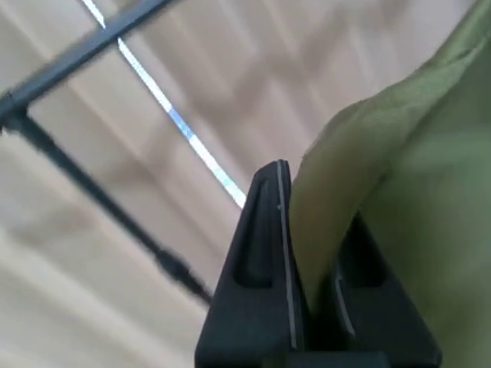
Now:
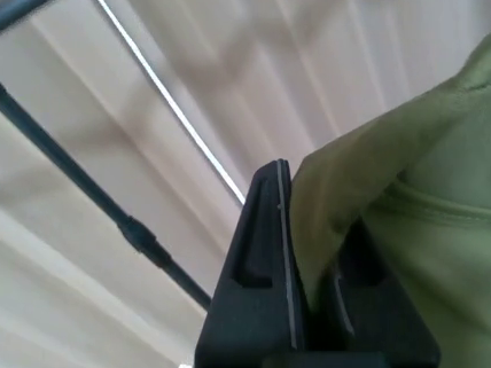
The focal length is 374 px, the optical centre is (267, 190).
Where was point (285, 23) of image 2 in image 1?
[289, 57]
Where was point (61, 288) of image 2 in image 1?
[90, 325]
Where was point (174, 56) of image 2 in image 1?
[192, 96]
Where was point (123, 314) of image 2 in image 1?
[150, 348]
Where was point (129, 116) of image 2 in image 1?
[150, 154]
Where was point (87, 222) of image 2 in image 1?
[115, 259]
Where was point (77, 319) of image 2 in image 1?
[106, 355]
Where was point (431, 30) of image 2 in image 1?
[429, 52]
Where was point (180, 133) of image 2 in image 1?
[200, 166]
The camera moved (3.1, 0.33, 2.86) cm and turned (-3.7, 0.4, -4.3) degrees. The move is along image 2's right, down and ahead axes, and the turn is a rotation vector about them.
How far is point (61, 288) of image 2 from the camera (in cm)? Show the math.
Match in image 1: (90, 325)
Lens distortion: small
Corrected for the turn = (90, 325) rotated by (3.7, -0.4, 4.3) degrees = (82, 285)
Shift in x = 82 - 61 = 21 px
Pixels from centre = 82 - 267 = -185 px
Depth = (focal length · move right - pixels from centre · move ahead) / shift = (374 · 3.1 - (-185) · 2.86) / 21 = (1159.4 - (-529.1)) / 21 = 1688.5 / 21 = 80.4 cm
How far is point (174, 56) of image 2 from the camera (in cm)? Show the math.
Match in image 1: (192, 96)
Lens distortion: small
Corrected for the turn = (192, 96) rotated by (3.7, -0.4, 4.3) degrees = (196, 64)
Shift in x = 196 - 174 = 22 px
Pixels from centre = 196 - 267 = -71 px
Depth = (focal length · move right - pixels from centre · move ahead) / shift = (374 · 3.1 - (-71) · 2.86) / 22 = (1159.4 - (-203.06)) / 22 = 1362.46 / 22 = 61.9 cm
